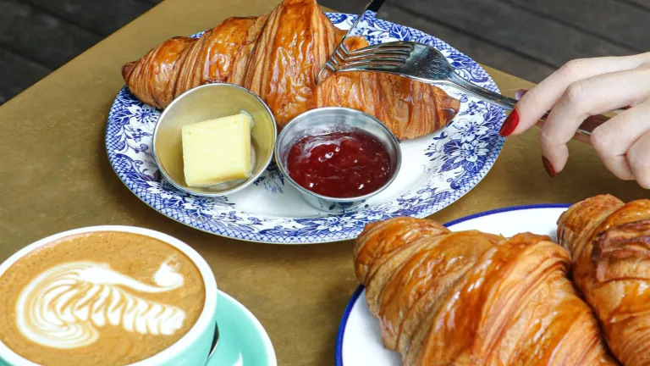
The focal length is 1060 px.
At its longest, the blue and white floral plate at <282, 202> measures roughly 223 millimetres.
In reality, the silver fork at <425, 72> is 21 millimetres wide.
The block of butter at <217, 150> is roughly 42 millimetres across.
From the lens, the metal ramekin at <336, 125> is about 646 millimetres away.
